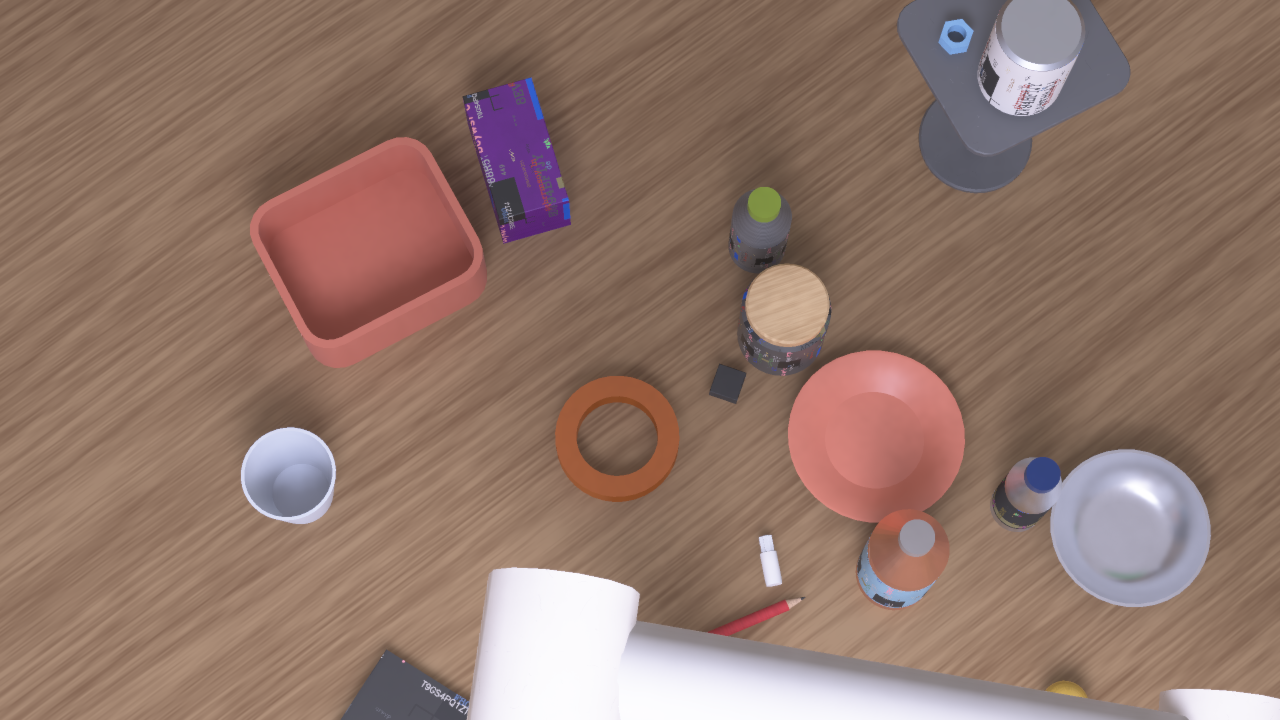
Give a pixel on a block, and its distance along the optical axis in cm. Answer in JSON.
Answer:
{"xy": [727, 383], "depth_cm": 211.0}

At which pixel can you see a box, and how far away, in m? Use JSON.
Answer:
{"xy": [517, 160], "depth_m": 2.105}

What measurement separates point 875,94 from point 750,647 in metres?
0.91

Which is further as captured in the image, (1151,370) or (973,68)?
(1151,370)

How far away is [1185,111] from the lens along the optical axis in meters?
2.20

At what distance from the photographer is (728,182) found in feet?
7.14

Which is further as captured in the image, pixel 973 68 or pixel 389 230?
pixel 389 230

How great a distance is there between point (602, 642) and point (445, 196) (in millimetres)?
819

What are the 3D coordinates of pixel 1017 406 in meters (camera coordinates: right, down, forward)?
(0.356, 0.044, 2.121)

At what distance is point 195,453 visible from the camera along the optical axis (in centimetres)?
210.6

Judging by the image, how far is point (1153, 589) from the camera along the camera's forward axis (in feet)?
6.75

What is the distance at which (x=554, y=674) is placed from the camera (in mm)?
1351

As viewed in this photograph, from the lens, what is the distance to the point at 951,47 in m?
1.95

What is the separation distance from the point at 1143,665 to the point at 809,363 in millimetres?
413

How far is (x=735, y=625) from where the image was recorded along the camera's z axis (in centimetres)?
205.5

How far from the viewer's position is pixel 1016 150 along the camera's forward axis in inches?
85.80

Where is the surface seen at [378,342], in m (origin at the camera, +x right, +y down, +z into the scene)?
(-0.245, -0.016, 2.107)

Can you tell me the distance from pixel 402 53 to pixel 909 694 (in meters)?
1.01

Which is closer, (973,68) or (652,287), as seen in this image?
(973,68)
